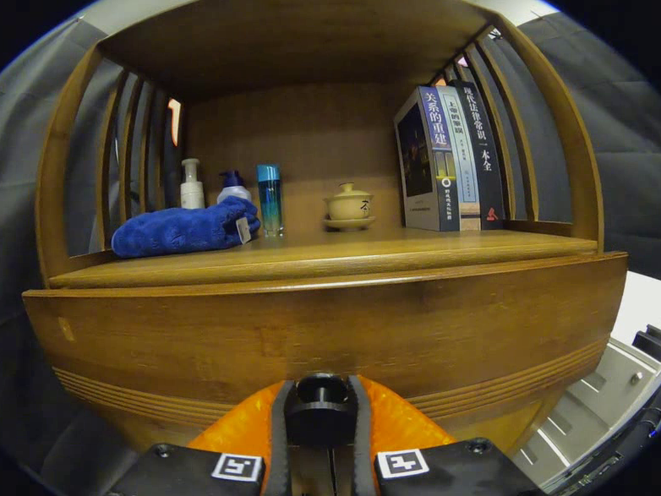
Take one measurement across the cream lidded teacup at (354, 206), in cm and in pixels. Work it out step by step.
True size ≈ 8.2 cm
Edges: (326, 207), (370, 206)
Size in pixels = √((370 − 326)² + (207 − 206)²) = 44 px
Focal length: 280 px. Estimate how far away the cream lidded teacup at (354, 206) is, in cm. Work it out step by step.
Depth = focal length × true size / size in pixels = 280 × 8.2 / 44 = 52.2 cm
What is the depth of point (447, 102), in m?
0.32
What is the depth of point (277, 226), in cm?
54.9
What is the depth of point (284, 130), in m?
0.54
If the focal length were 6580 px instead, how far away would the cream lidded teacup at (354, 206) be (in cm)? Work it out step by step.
Depth = focal length × true size / size in pixels = 6580 × 8.2 / 44 = 1226.3 cm
